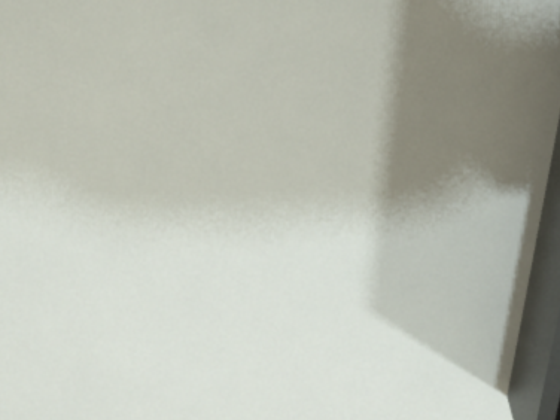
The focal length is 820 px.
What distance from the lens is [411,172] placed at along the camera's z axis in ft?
0.58

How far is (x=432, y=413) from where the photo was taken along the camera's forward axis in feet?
0.66

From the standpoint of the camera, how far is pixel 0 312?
201 mm

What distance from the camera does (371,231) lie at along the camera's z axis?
18.4 cm

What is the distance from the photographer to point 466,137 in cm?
17.3

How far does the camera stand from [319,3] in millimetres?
165

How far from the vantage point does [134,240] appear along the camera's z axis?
19.0cm

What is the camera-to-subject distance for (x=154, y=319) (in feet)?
0.65
